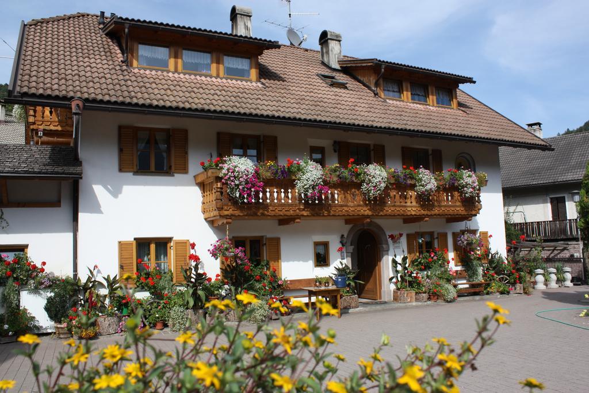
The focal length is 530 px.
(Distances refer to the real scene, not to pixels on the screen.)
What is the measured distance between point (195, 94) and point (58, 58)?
3701mm

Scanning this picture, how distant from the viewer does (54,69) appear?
13.4 meters

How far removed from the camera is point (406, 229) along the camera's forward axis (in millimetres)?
17359

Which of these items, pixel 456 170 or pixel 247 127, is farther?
pixel 456 170

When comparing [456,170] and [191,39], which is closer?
[191,39]

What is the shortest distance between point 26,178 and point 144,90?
3619mm

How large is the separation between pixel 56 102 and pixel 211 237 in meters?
4.95

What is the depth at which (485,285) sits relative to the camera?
18.0m

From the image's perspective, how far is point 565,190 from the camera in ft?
93.7

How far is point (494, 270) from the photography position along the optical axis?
60.2 feet

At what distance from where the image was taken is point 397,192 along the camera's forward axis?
51.9ft

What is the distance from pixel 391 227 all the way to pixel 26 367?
11.3 meters

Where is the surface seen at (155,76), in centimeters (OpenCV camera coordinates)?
(-383, -330, 1460)

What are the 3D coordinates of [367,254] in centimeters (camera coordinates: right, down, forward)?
(243, 194, 1777)

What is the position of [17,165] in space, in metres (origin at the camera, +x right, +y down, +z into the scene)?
(-6.21, -0.70, 11.94)

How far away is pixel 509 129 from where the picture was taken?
2042 centimetres

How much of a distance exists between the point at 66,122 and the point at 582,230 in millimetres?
13787

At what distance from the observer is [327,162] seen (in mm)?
16125

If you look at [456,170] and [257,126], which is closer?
[257,126]

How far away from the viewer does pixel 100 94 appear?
1278 centimetres

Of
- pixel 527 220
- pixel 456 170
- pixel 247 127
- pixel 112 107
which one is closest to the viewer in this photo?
pixel 112 107

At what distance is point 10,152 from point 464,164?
1447 centimetres

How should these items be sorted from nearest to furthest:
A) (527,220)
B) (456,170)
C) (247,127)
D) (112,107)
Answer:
(112,107) → (247,127) → (456,170) → (527,220)
